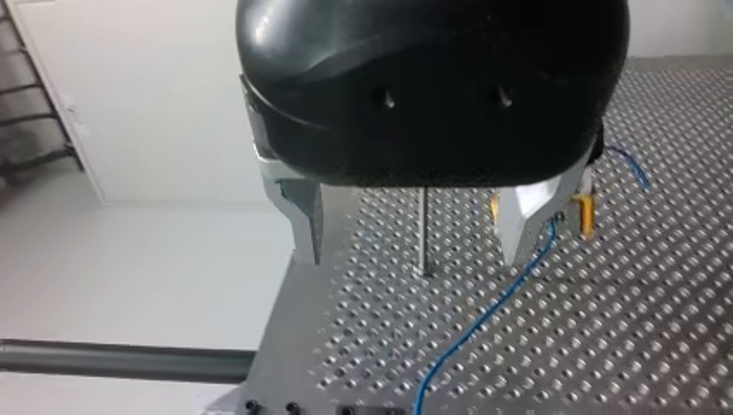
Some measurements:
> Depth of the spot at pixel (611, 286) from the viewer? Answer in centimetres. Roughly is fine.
Around 46 cm.
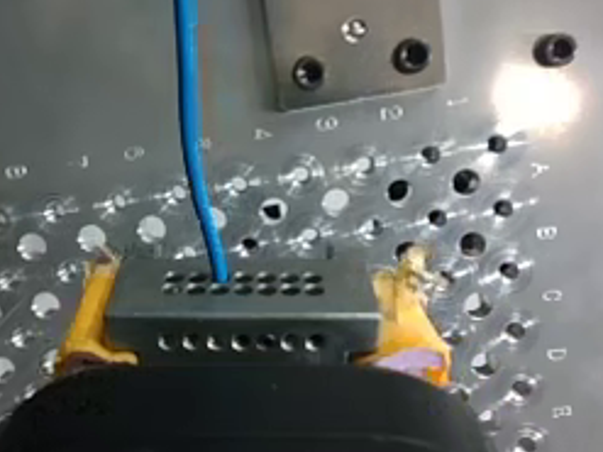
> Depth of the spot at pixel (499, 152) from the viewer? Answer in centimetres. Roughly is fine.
Around 23 cm.
